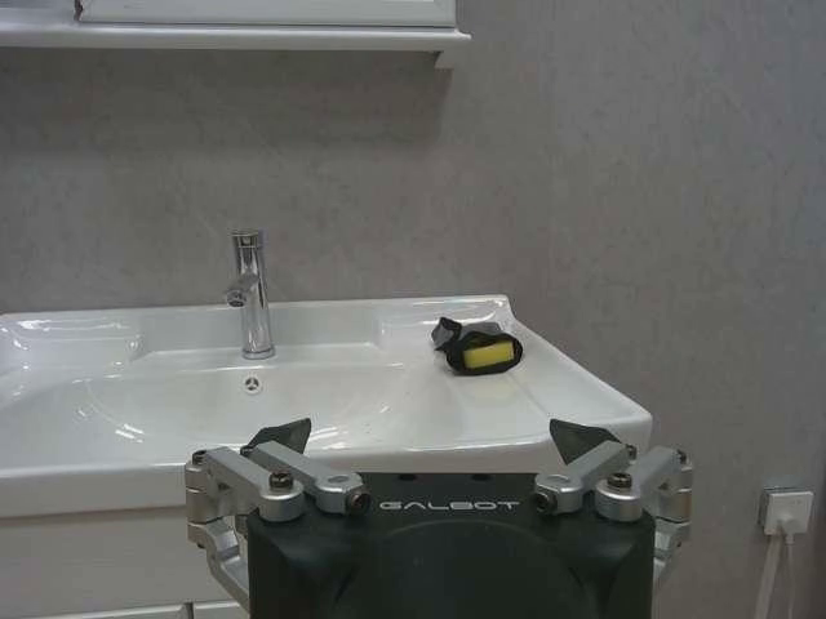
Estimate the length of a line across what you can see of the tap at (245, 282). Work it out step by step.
Actual size ≈ 19.1 cm
Endpoints: (240, 231), (253, 358)
Size in the image = √((253 − 240)² + (358 − 231)²) = 128 px
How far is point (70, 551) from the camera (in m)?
0.391
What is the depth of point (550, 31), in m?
0.785
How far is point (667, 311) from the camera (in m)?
0.895
